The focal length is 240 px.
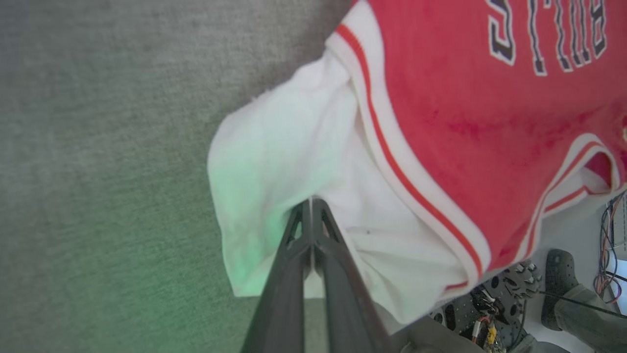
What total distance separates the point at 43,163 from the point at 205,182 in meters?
0.058

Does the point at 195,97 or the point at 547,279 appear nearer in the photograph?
the point at 195,97

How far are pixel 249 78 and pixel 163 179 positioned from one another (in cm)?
5.4

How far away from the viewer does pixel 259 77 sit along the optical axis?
0.335 ft

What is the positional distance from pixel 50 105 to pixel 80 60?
0.065 feet

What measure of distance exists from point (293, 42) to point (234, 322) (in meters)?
0.133

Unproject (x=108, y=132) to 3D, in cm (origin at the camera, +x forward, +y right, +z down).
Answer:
(8.9, -7.7, -1.4)

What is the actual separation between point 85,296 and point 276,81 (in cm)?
11.9

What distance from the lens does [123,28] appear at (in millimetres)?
88

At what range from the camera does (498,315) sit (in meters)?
0.412

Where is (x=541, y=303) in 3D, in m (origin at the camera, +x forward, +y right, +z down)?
(0.635, 0.641, 0.374)

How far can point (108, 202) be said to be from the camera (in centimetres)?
9.1

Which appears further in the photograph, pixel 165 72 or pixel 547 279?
pixel 547 279

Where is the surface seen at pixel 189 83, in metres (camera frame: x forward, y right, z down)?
(0.095, -0.049, -0.034)

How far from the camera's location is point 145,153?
93mm

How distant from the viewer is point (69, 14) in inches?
3.26

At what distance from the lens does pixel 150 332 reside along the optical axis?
10.3cm

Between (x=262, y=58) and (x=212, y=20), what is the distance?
0.078ft

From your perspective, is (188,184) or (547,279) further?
(547,279)

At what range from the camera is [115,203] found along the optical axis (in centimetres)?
9.2

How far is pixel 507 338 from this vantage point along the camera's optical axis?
460 millimetres
